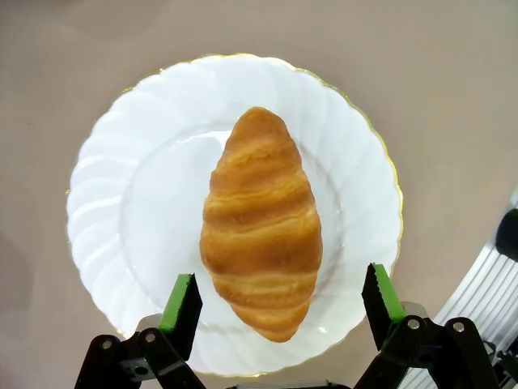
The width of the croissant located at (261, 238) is 0.06 m.
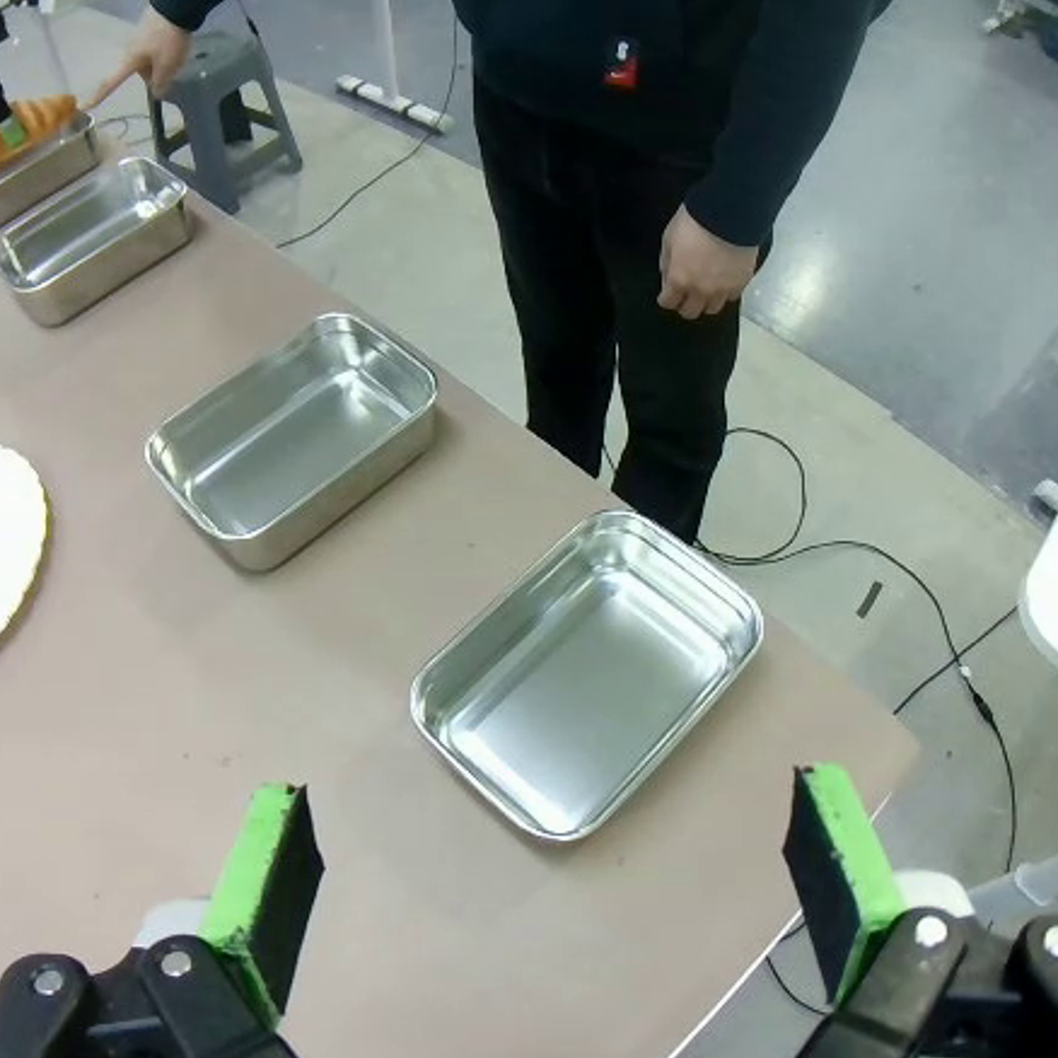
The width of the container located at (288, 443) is 0.19 m.
